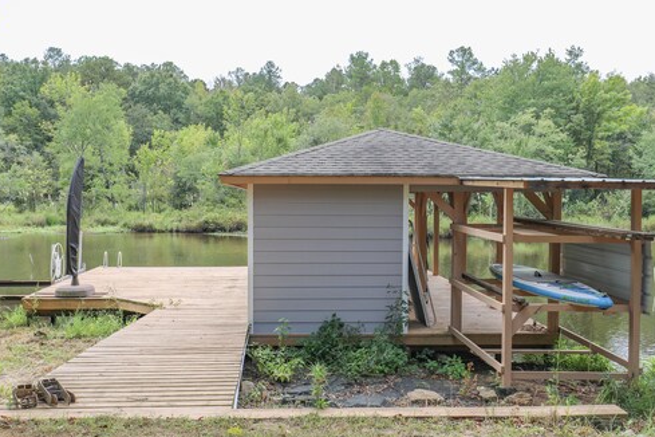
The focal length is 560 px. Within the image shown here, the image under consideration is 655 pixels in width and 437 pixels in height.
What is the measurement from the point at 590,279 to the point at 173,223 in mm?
21525

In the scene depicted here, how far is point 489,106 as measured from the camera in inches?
1185

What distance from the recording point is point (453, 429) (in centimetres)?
365

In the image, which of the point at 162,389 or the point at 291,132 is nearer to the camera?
the point at 162,389

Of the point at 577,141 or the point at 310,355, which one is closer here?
the point at 310,355

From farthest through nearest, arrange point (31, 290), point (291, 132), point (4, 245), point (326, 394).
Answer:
point (291, 132) > point (4, 245) > point (31, 290) > point (326, 394)

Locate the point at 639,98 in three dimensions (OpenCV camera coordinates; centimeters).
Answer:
(1964, -758, 3665)

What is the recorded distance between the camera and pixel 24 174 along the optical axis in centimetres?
2695

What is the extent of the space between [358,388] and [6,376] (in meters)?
3.38

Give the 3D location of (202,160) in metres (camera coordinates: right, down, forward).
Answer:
(-6.28, -2.94, 27.65)

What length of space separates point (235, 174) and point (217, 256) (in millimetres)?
10610

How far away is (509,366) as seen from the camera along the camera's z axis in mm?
5412

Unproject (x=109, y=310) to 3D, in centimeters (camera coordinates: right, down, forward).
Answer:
(-312, 131, 776)

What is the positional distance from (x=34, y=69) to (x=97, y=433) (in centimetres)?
4097

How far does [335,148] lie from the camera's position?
731cm

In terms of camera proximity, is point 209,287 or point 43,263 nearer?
point 209,287

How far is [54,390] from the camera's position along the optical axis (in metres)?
3.88

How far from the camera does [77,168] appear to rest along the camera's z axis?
23.3ft

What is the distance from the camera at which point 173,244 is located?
19916 millimetres

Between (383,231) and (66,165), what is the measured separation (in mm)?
25286

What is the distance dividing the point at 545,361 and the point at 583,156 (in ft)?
76.6

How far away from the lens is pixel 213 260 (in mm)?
15375

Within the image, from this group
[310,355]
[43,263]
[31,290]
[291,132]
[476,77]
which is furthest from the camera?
[476,77]
